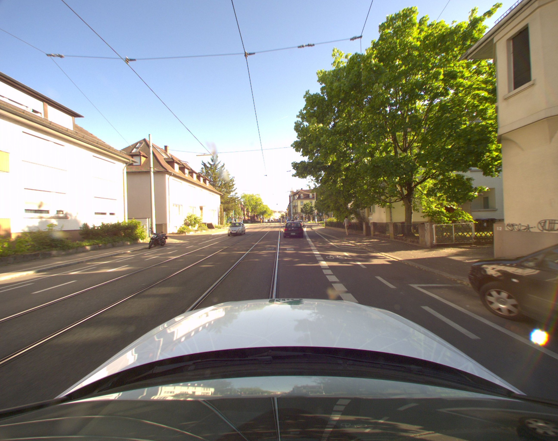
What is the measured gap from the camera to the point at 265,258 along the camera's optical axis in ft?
27.1

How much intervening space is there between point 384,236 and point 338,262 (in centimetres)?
826

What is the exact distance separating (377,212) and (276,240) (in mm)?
10453

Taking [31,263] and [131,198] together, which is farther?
[131,198]

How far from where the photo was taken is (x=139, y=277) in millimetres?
6080

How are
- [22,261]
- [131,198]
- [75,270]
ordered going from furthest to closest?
[131,198] > [22,261] > [75,270]

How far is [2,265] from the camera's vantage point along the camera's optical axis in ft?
27.9

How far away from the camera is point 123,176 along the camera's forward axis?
58.7ft

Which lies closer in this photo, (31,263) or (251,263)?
(251,263)

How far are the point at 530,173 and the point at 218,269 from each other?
9.45m

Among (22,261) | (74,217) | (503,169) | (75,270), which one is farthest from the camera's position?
(74,217)

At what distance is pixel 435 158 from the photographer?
7623mm

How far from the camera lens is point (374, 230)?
15.8 meters

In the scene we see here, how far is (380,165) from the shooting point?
8579 mm

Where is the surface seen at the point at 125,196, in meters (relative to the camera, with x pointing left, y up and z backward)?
(13.69, 1.92, -18.14)

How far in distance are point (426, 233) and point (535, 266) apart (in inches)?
316

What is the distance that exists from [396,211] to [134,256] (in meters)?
18.8

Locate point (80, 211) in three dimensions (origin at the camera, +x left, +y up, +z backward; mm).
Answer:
(13566, 508, -13965)

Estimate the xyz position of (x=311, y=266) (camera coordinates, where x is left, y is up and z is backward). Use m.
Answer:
(-0.93, -1.53, -6.84)

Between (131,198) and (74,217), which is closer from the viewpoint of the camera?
(74,217)

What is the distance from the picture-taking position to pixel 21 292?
5.22 meters

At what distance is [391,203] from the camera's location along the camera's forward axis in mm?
14808

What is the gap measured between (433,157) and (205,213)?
117ft
